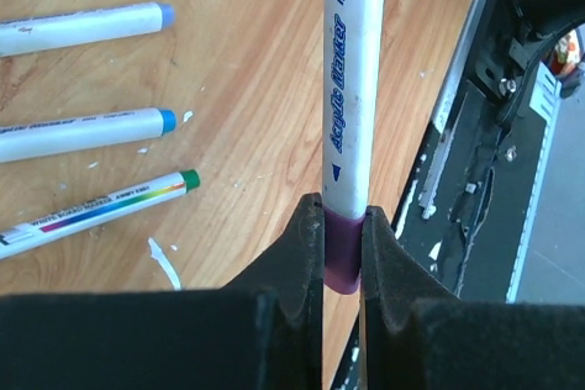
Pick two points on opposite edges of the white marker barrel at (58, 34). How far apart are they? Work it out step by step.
Physical size ≈ 1.3 cm
Edge pixels: (56, 15), (61, 48)
Apparent size = sqrt((61 - 56)^2 + (48 - 15)^2) = 33 px
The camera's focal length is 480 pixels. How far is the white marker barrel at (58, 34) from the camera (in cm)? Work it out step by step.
Distance = focal length * physical size / apparent size = 480 * 1.3 / 33 = 18.9 cm
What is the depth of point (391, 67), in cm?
31.1
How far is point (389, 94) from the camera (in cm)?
30.7
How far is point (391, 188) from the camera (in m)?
0.30
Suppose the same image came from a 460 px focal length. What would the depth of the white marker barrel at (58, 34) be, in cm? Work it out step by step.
Distance = focal length * physical size / apparent size = 460 * 1.3 / 33 = 18.1 cm
